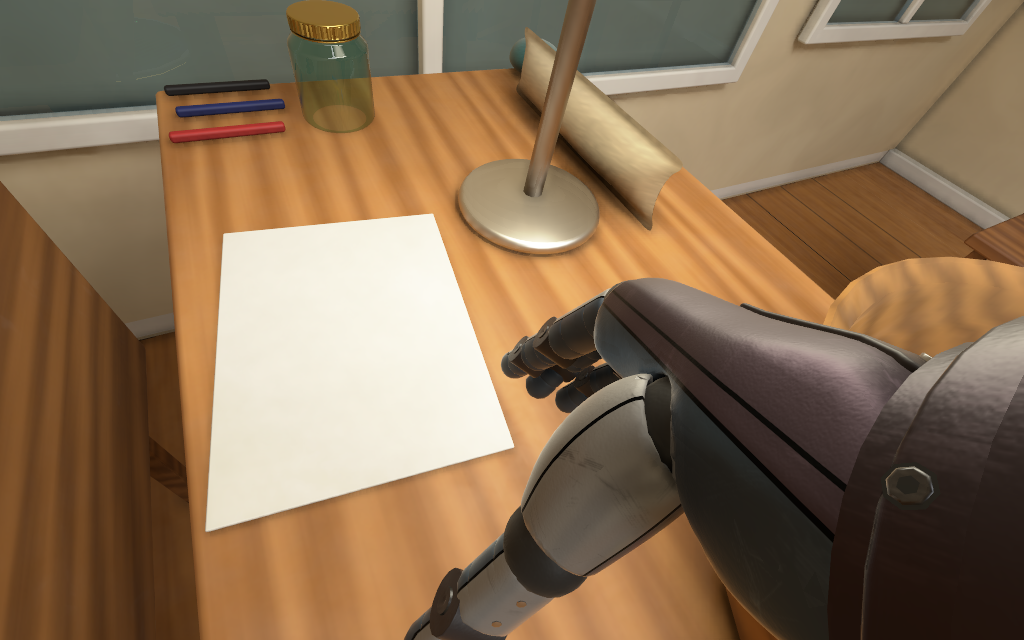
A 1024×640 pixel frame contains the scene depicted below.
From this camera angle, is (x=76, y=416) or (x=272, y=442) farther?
(x=76, y=416)

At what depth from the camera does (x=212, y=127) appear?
22.65 inches

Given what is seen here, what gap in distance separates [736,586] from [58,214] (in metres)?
1.240

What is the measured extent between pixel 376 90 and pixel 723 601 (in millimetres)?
767

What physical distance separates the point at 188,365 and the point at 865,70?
2.369 meters

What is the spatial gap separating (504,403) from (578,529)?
12.31 inches

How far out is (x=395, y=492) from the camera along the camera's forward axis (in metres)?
0.329

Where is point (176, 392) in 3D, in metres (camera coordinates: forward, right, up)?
(1.086, -0.820, -0.177)

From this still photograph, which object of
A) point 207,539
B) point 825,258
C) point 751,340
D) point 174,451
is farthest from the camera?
point 825,258

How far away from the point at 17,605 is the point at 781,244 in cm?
216.5

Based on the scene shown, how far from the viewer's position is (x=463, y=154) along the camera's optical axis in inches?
24.38

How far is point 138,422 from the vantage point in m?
0.534

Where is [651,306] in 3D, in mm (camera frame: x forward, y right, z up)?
(94, 30, 3)

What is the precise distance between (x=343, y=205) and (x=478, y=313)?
0.218 metres

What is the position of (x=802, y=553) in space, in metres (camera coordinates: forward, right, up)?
(0.048, 0.031, -0.025)

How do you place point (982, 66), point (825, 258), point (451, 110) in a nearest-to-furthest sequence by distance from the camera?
point (451, 110) < point (825, 258) < point (982, 66)

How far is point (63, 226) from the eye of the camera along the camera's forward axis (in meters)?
0.883

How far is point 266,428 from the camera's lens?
0.342m

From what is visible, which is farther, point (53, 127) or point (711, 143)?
point (711, 143)

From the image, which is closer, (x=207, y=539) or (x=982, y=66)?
(x=207, y=539)

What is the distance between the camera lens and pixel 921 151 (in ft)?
7.589

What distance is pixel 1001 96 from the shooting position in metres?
2.014

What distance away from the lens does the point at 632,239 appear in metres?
0.556
